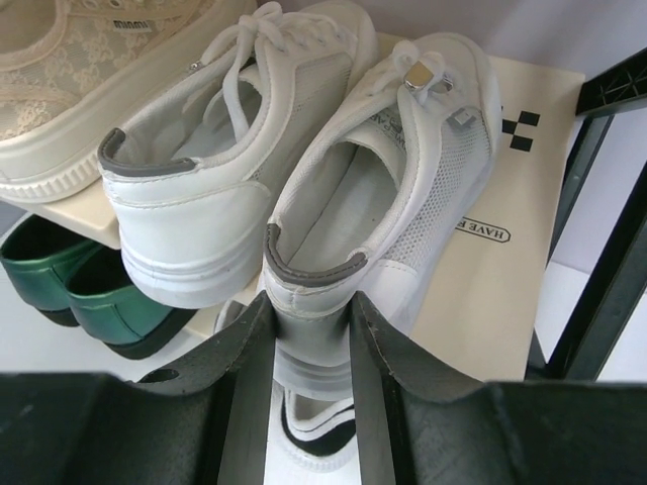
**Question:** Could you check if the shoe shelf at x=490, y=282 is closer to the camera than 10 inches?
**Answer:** Yes

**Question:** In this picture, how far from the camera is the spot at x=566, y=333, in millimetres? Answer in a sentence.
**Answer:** Looking through the camera, the spot at x=566, y=333 is about 179 millimetres away.

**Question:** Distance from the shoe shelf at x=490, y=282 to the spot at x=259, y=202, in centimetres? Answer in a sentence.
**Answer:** The direct distance between the spot at x=259, y=202 and the shoe shelf at x=490, y=282 works out to 12 centimetres.

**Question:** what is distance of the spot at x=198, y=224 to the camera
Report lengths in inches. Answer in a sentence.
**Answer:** The spot at x=198, y=224 appears at a camera distance of 6 inches.

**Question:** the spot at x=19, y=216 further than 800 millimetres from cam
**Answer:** No

